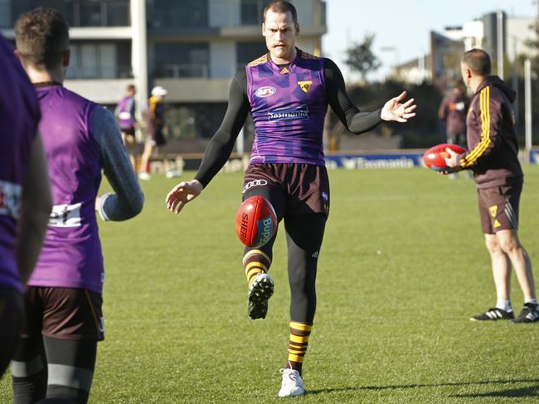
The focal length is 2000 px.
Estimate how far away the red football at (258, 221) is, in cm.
1200.8
